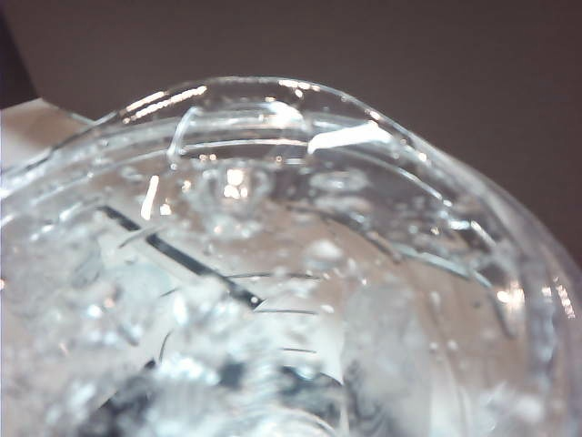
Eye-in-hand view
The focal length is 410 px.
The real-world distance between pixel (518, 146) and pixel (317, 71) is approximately 16.7 cm.
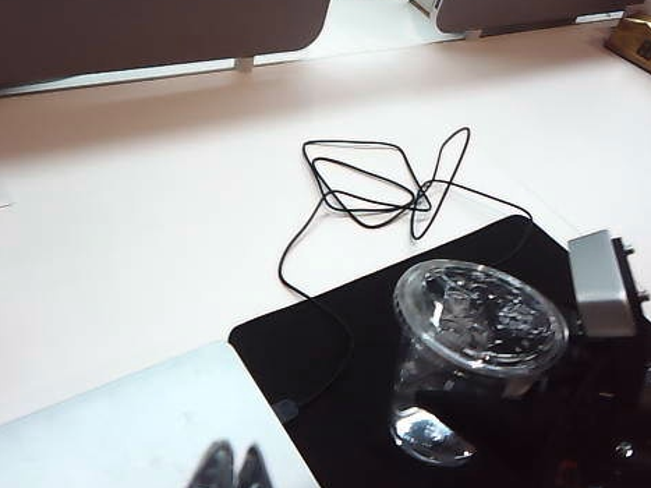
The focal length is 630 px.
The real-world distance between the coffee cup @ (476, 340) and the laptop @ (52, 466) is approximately 25.4 cm.
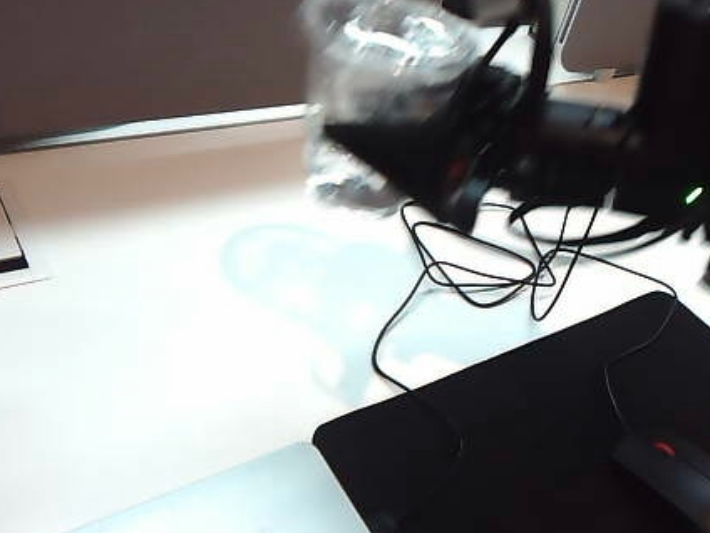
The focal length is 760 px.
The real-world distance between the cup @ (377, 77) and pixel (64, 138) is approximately 39.6 cm.
